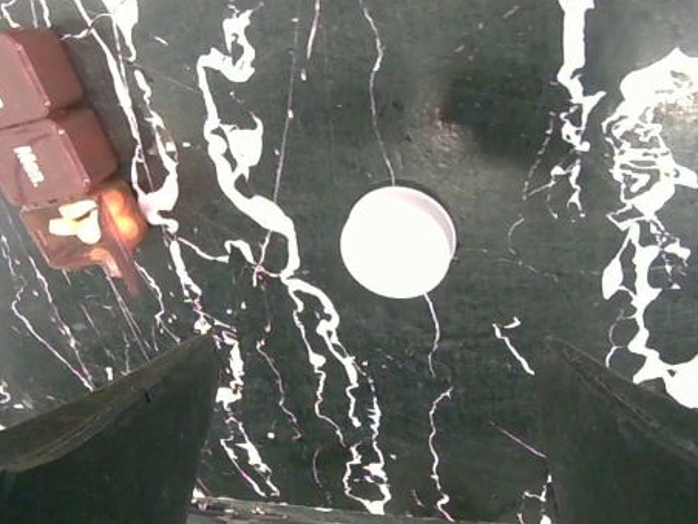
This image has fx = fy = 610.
After going 8 in forward, am I still short of the brown pill box located at x=5, y=79? Format: JSON
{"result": false}
Does the end effector need a leftward or rightward shift to align with the brown pill box located at x=5, y=79? Format: JSON
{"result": "left"}
Would you say the white cap is less than 1.8 in from the gripper's fingertips? Format: JSON
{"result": false}
